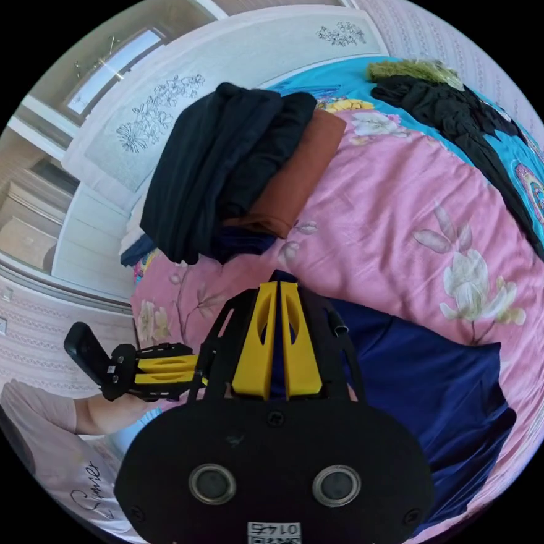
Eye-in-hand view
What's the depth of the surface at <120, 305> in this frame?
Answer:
1199 millimeters
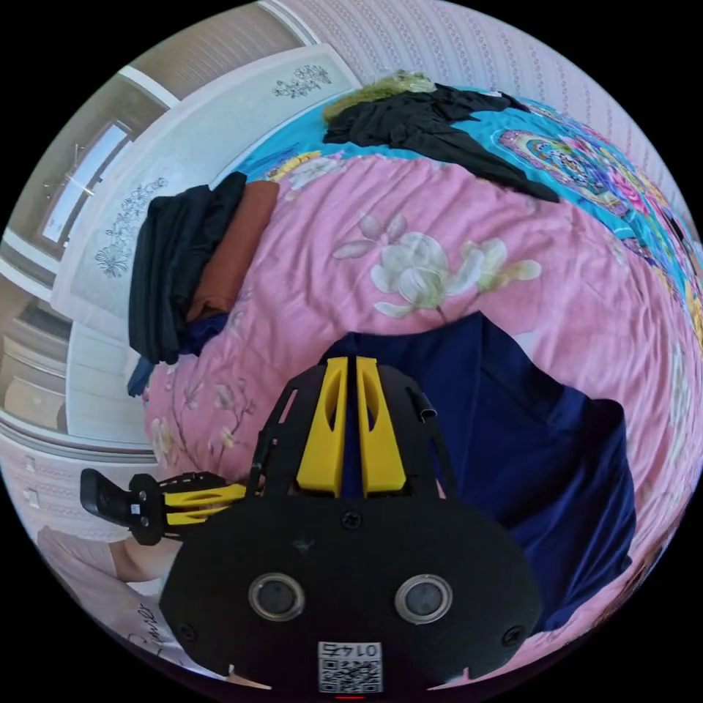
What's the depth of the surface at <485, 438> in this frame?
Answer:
132 millimeters
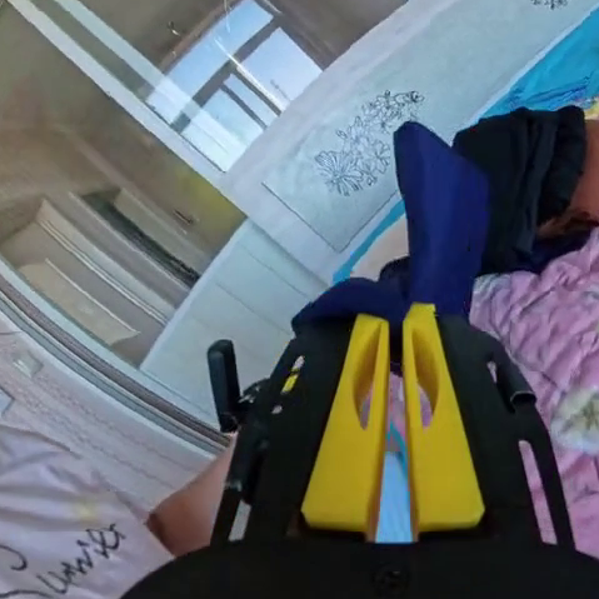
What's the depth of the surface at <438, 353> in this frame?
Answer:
89 millimeters
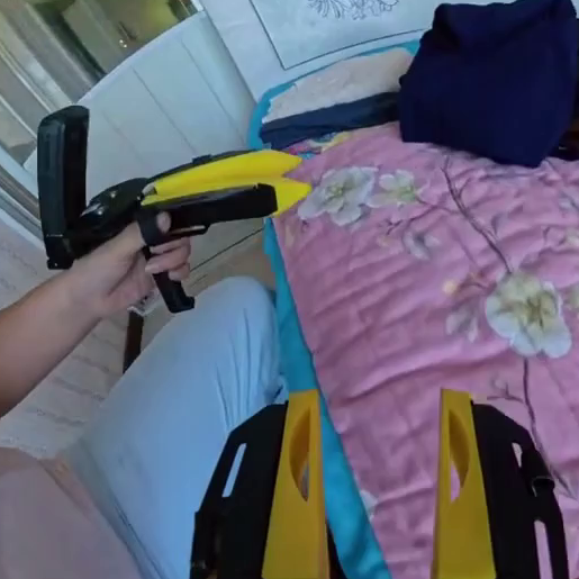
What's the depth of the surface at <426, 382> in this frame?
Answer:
253 millimeters
